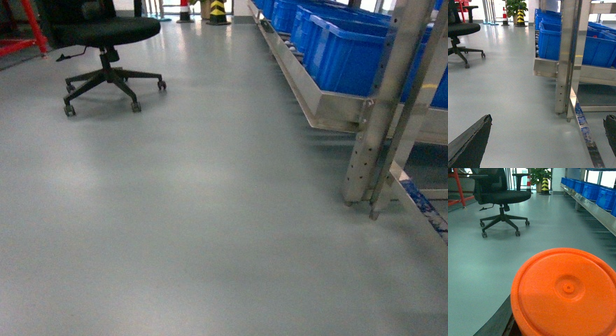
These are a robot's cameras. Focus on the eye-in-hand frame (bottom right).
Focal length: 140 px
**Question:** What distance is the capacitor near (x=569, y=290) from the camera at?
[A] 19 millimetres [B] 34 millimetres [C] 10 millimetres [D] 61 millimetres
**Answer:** D

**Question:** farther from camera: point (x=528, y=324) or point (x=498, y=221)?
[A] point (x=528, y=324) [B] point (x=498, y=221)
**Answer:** B

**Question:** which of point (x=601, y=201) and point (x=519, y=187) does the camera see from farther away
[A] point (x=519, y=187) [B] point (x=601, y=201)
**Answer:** A

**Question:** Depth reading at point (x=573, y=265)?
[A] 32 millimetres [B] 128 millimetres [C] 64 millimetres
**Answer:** C

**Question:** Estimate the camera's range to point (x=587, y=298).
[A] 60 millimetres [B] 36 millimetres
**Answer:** A

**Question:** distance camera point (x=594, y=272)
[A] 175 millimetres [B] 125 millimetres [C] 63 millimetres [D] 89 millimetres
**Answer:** C

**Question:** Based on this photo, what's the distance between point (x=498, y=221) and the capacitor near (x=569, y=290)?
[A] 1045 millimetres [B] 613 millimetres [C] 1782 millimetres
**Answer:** C

